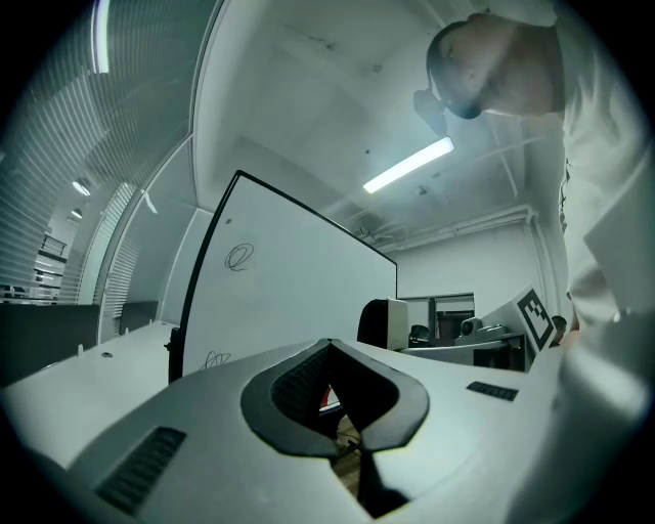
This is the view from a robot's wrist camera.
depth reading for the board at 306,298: 0.61 metres
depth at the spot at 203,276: 0.38 metres
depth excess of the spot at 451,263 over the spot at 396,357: 2.32 metres
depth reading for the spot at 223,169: 1.96 metres
